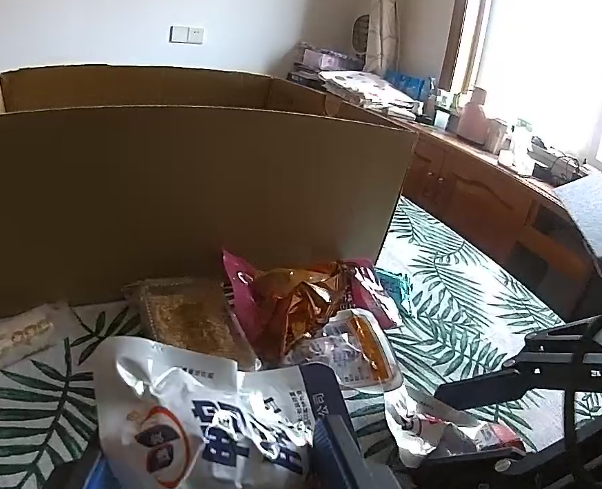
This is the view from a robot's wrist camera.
Prompt: The white-and-blue snack pouch at (201,445) or pixel (455,394), which one's closer? If it isn't there, say "none".
Response: white-and-blue snack pouch at (201,445)

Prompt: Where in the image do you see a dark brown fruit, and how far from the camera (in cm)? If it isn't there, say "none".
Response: none

Prompt: Compute the depth of pixel (305,447) in camera coordinates. (in cm) Digits only.
Response: 10.9

Prompt: What distance is pixel (543,140) from the camera at (cm)? Digits only.
Response: 153.8

Prompt: Point to the wooden cabinet. If it isn't there, say "none".
Response: (491,190)

Prompt: Point to the open cardboard box, then give the depth in cm. If it isn't there, say "none".
Response: (174,190), 22.5 centimetres

